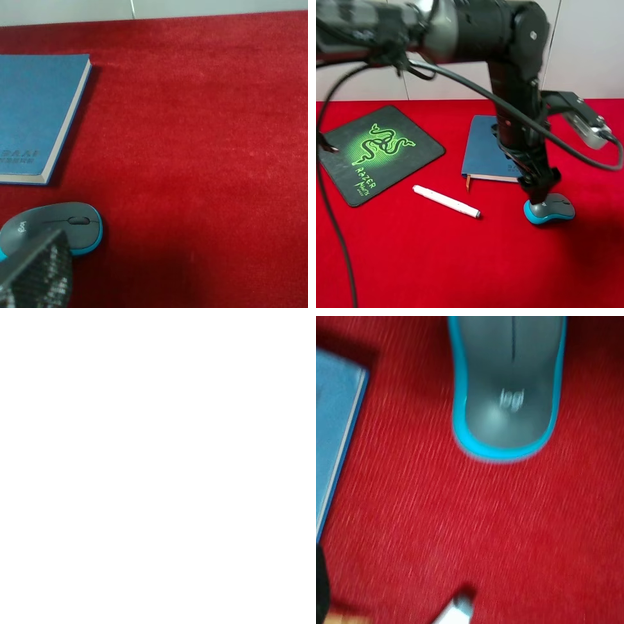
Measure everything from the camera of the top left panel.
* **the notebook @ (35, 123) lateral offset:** 20.4 cm left
